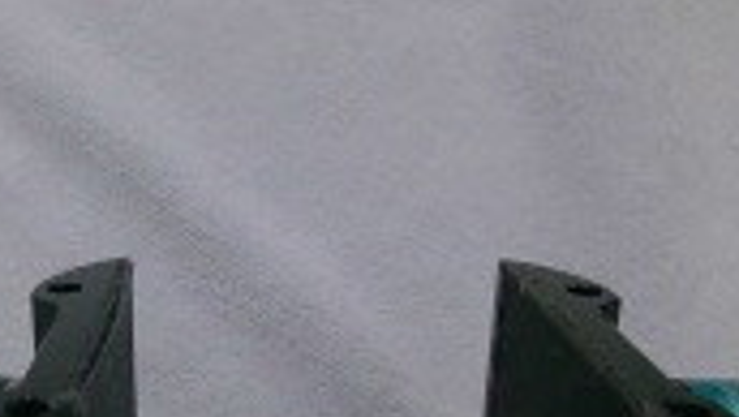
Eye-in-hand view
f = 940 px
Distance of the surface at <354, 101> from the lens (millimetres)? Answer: Around 190 mm.
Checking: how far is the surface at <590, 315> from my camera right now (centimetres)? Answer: Its depth is about 9.3 cm.
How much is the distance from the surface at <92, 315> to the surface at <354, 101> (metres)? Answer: 0.111 m
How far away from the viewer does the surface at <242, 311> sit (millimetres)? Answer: 154 mm, roughly.
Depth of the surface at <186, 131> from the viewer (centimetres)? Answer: It's 17.8 cm away.
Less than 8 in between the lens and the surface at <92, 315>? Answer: yes
